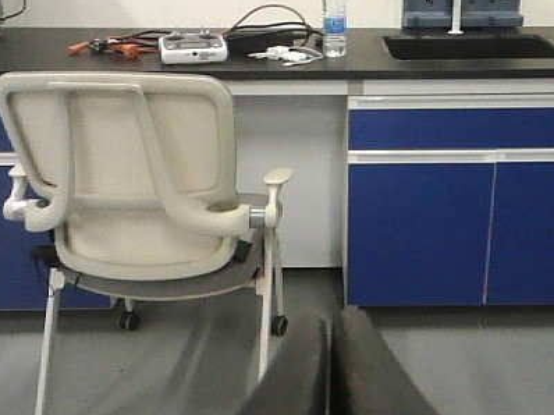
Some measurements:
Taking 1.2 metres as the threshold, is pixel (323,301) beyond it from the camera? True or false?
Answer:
True
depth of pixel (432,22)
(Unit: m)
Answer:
Its depth is about 2.26 metres.
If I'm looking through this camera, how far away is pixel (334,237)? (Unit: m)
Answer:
Pixel (334,237) sits about 2.27 metres away.
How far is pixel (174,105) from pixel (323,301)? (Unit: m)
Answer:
I'd say 1.08 metres.
